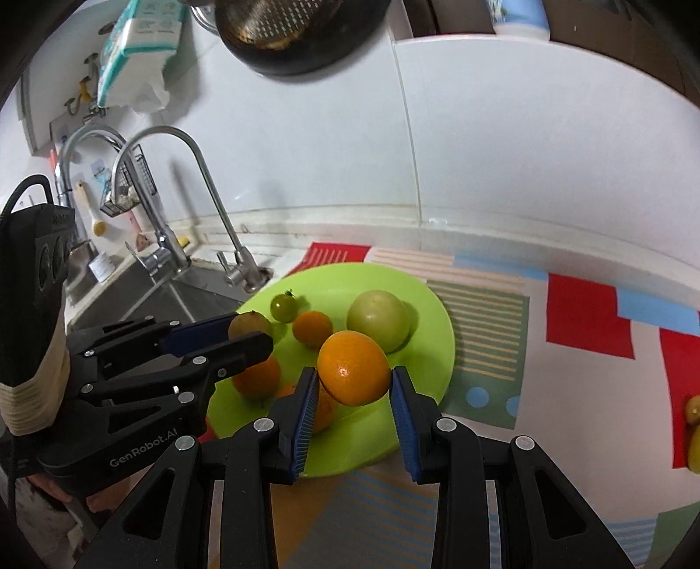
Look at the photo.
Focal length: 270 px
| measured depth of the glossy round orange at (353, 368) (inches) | 4.3 |
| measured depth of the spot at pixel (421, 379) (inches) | 7.1 |
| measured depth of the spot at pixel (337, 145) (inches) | 10.9 |
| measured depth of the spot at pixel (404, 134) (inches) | 9.2 |
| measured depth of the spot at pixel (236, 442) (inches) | 2.6 |
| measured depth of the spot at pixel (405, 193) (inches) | 11.1 |
